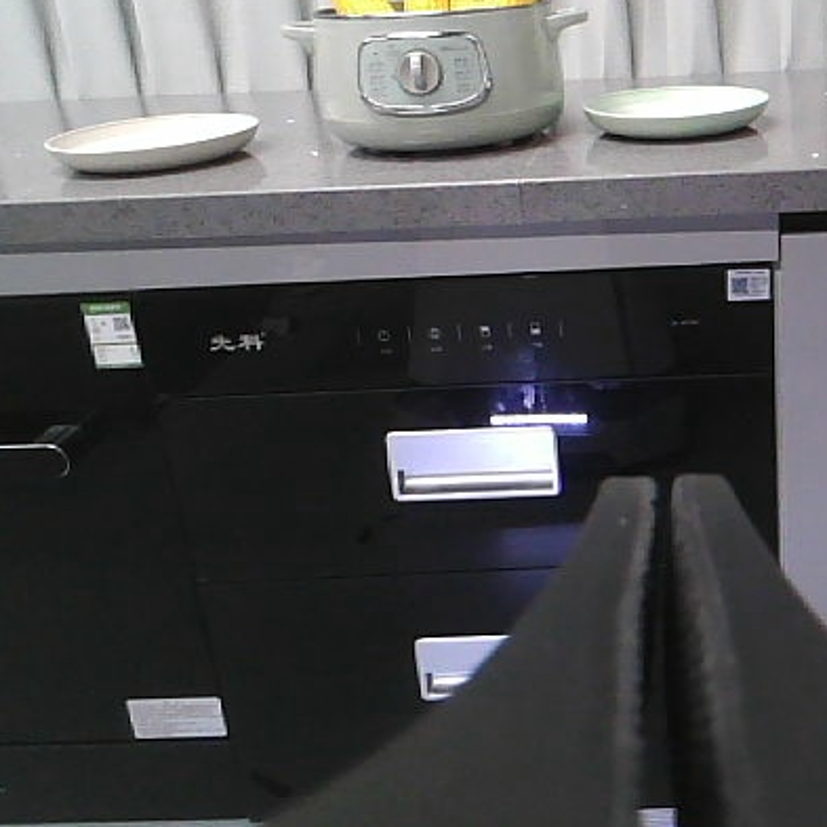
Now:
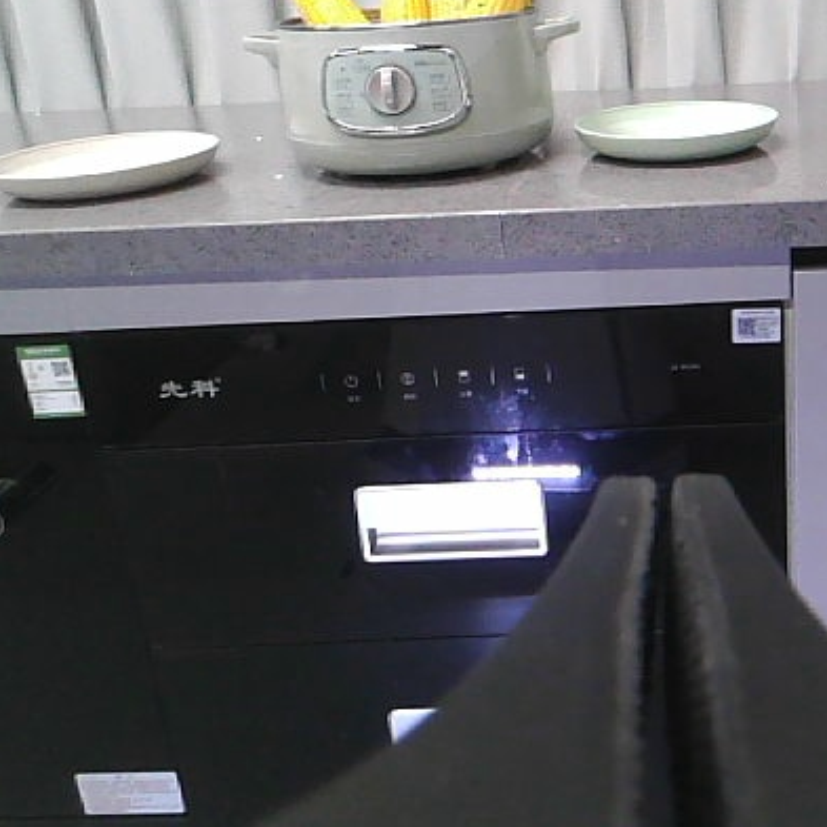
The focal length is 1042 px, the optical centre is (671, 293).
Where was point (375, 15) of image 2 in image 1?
[400, 6]
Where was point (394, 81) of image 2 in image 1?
[423, 64]
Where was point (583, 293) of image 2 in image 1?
[593, 255]
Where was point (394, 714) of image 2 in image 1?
[420, 642]
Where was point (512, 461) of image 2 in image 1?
[528, 409]
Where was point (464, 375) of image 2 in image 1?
[485, 330]
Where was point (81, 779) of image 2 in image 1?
[131, 705]
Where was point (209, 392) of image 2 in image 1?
[255, 345]
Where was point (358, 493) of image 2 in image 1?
[389, 438]
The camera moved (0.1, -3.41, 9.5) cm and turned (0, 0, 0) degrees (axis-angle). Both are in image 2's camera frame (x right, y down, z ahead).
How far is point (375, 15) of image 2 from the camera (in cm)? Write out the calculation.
In image 1: (400, 6)
Lens distortion: small
With the camera's turn undone = (400, 6) rotated by (0, 0, 0) degrees = (400, 6)
Shift in x = 400 − 375 = 25 px
Pixels from centre = 400 − 671 = -271 px
Depth = (focal length × move right − pixels from centre × move ahead) / shift = (1042 × 0.1 − (-271) × 9.5) / 25 = (104.2 − (-2574.5)) / 25 = 2678.7 / 25 = 107.1 cm
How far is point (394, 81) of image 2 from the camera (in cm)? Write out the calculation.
In image 1: (423, 64)
Lens distortion: small
With the camera's turn undone = (423, 64) rotated by (0, 0, 0) degrees = (423, 64)
Shift in x = 423 − 394 = 29 px
Pixels from centre = 423 − 671 = -248 px
Depth = (focal length × move right − pixels from centre × move ahead) / shift = (1042 × 0.1 − (-248) × 9.5) / 29 = (104.2 − (-2356)) / 29 = 2460.2 / 29 = 84.8 cm
